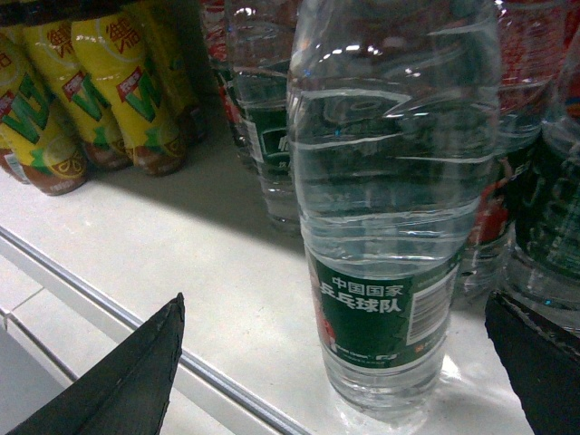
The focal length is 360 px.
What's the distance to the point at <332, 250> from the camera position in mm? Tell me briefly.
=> 113 millimeters or so.
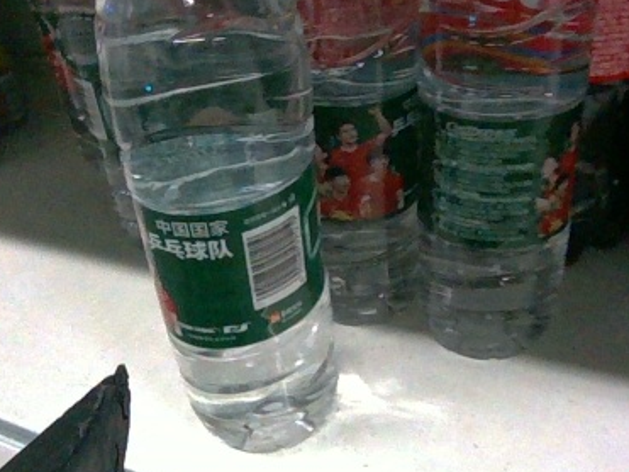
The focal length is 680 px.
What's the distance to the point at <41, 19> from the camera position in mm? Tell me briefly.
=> 416 millimeters or so.
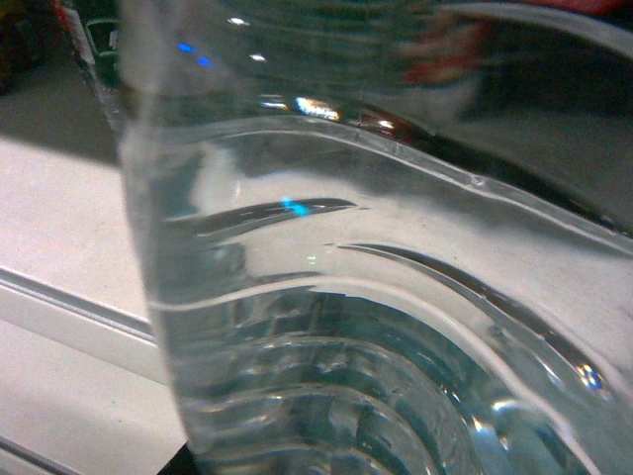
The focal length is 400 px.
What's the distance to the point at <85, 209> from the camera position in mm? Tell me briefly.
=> 275 millimeters or so.
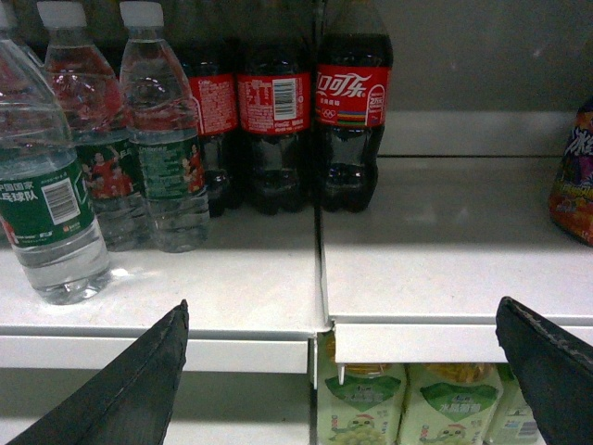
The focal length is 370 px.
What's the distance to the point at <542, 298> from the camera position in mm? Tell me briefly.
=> 305 millimeters or so.
